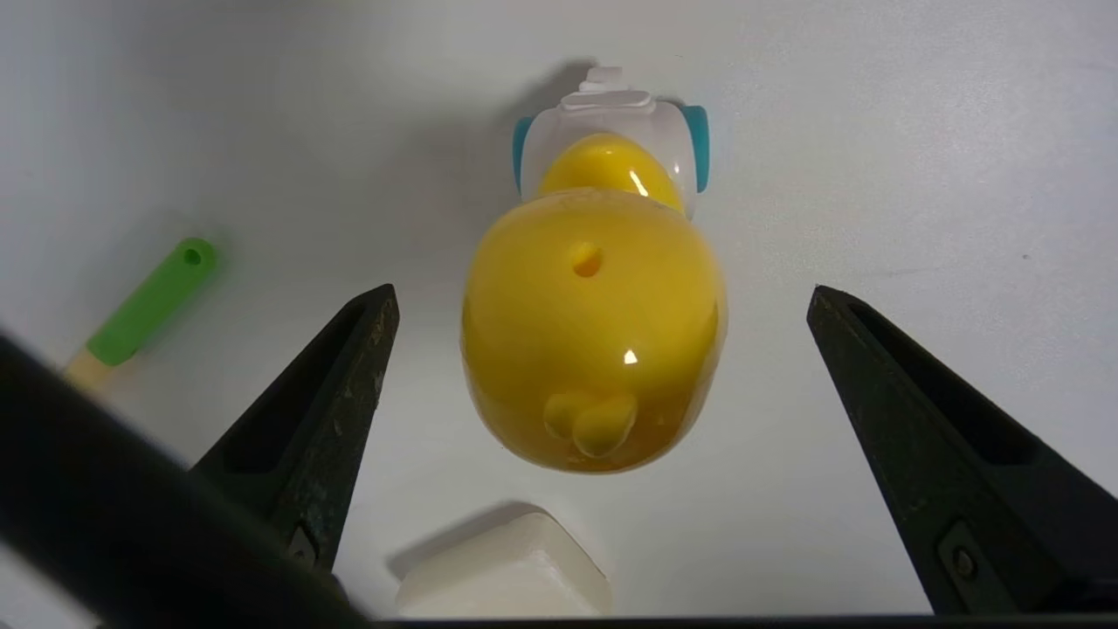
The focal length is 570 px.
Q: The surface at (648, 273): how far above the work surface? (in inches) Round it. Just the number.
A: 4
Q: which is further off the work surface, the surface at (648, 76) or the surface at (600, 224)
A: surface at (600, 224)
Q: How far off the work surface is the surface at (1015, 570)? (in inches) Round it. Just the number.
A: 5
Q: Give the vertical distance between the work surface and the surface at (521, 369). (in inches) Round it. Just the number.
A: 5
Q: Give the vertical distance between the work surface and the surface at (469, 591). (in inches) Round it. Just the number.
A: 1
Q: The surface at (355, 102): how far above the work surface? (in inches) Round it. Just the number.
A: 0
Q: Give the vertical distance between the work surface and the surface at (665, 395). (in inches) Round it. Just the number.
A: 5
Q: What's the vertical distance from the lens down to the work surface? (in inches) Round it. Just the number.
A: 8
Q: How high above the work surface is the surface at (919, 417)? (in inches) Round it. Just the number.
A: 4
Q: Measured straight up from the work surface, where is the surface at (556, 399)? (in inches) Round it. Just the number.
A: 5
